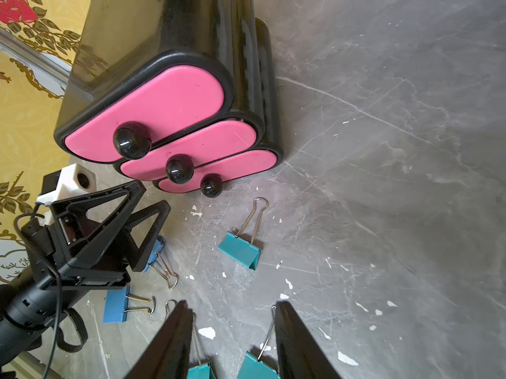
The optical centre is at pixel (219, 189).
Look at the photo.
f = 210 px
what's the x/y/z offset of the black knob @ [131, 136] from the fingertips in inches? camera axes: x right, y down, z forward (-3.2, -3.6, 3.2)
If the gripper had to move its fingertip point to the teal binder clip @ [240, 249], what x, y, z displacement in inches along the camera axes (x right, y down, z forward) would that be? (0.6, 0.7, 6.6)
